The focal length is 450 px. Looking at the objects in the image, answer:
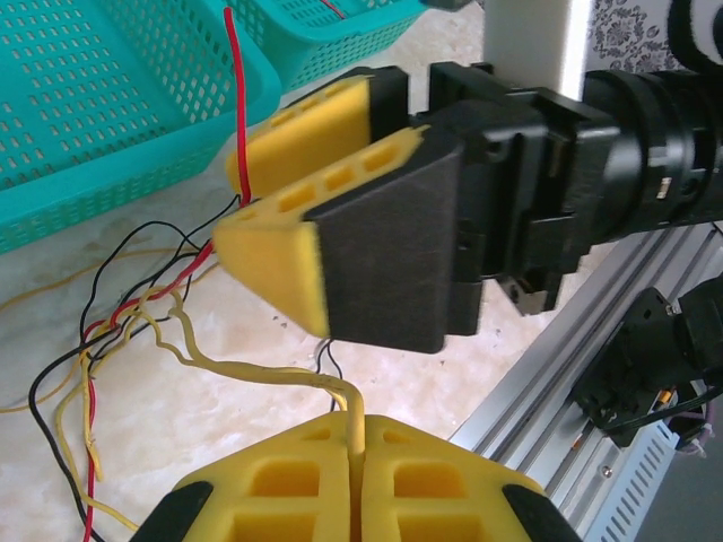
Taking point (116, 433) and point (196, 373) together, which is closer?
point (116, 433)

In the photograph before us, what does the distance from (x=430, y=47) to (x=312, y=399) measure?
1.485ft

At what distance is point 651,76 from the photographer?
14.5 centimetres

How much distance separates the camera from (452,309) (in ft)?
0.41

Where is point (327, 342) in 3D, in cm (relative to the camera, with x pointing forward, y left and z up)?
(35.1, 2.1, -5.4)

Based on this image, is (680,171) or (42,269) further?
(42,269)

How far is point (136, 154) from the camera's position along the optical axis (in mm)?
241

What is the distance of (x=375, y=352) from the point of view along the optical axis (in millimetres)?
362

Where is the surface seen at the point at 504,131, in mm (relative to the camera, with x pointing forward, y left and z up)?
(102, -35, 33)

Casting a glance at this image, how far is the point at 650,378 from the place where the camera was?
424 mm

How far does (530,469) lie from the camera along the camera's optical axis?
374 millimetres

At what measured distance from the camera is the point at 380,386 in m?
0.35

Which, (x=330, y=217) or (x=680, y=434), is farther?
(x=680, y=434)

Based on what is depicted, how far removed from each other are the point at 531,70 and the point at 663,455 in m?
0.46

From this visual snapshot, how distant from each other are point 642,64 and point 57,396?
0.75 meters

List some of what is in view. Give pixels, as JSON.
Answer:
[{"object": "yellow cable", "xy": [271, 374]}, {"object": "red cable", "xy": [241, 103]}]

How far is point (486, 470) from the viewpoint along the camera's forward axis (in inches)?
2.67

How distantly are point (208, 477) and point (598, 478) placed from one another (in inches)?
17.05
